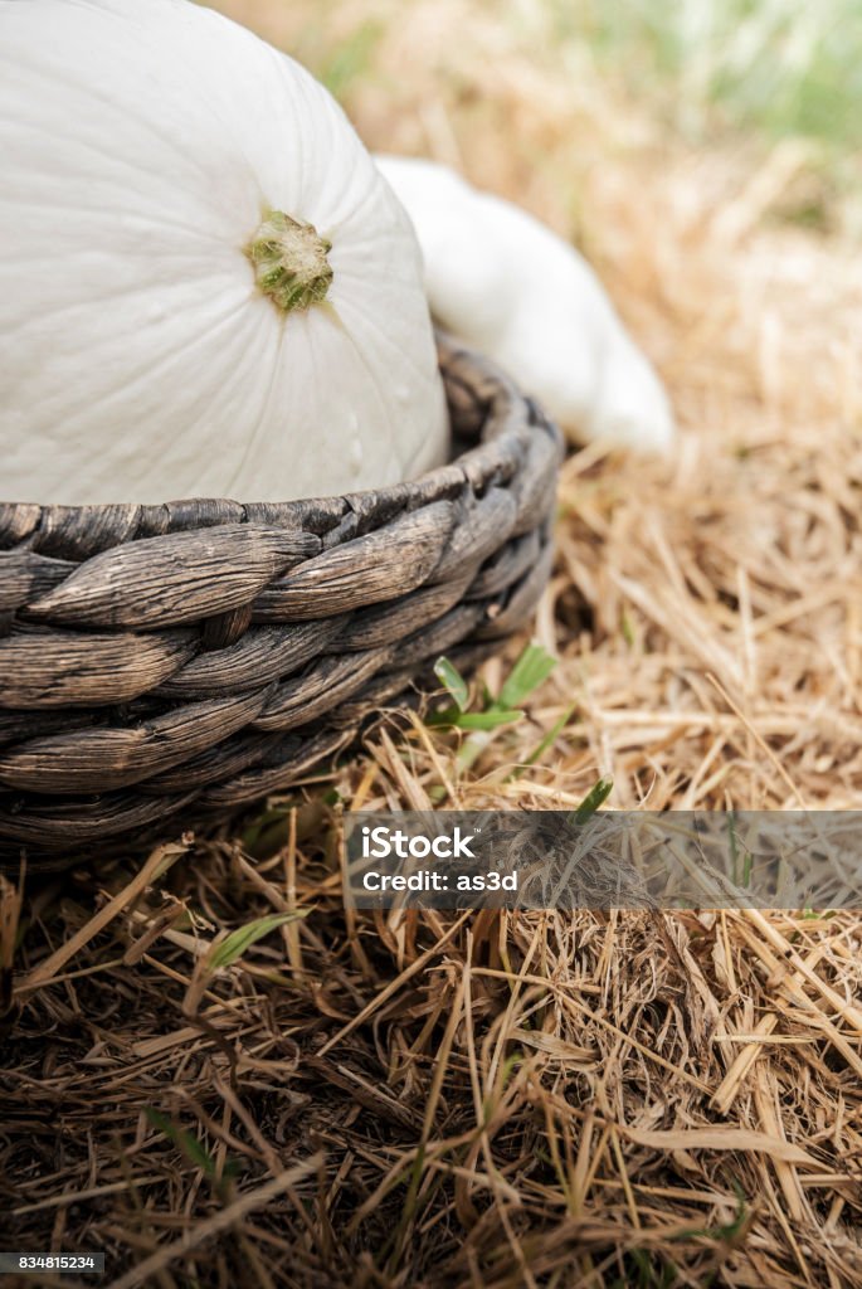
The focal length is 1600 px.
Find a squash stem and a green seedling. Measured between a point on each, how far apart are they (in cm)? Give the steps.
Squash stem: pixel (290, 262), depth ≈ 42.5 cm
Green seedling: pixel (490, 704), depth ≈ 50.5 cm
Gap in the image plane ≈ 13.3 cm
Depth gap = 50.5 - 42.5 = 8.0 cm
Distance = sqrt(gap in the image plane^2 + depth gap^2) = sqrt(13.3^2 + 8.0^2) = 15.5 cm
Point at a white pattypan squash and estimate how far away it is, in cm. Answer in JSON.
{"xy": [530, 309], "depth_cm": 65.4}
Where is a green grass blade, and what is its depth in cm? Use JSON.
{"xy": [247, 938], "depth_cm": 41.0}
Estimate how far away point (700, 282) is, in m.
0.86
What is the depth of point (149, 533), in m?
0.38
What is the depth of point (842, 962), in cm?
44.1
